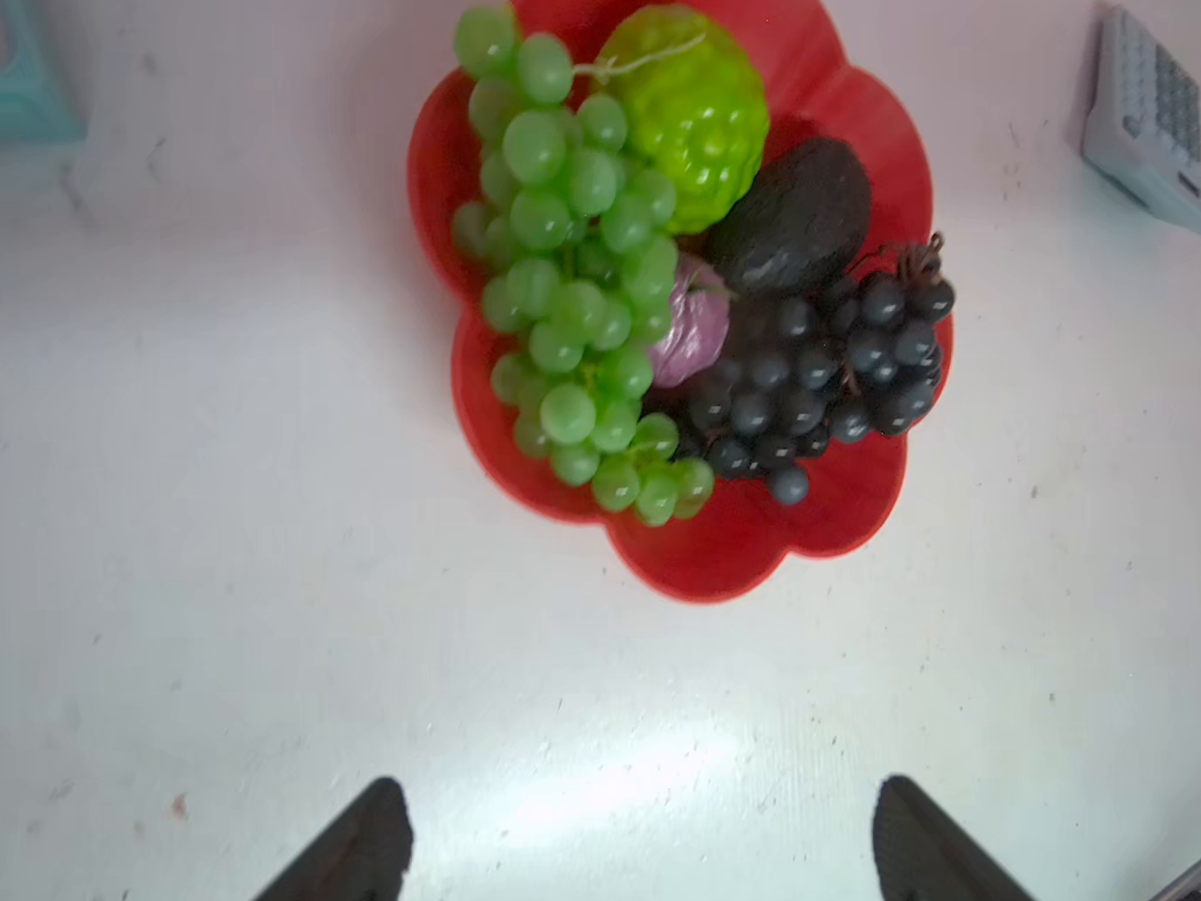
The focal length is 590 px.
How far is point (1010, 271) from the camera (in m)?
0.39
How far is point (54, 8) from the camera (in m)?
0.19
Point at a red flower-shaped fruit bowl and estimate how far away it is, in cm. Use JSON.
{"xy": [702, 558], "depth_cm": 25.0}
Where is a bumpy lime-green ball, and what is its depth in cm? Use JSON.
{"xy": [691, 99], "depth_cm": 21.2}
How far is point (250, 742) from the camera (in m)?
0.22
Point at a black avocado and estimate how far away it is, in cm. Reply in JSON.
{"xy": [785, 240], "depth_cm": 25.6}
